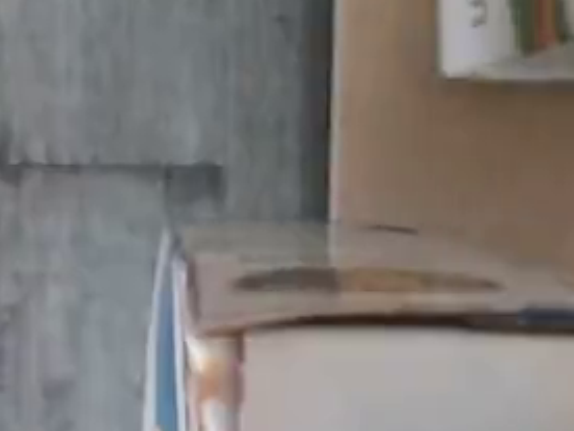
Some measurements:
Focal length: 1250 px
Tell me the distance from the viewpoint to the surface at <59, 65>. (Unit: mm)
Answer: 438
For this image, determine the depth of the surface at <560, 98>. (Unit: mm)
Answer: 373
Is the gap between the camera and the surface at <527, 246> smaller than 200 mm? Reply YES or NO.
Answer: NO
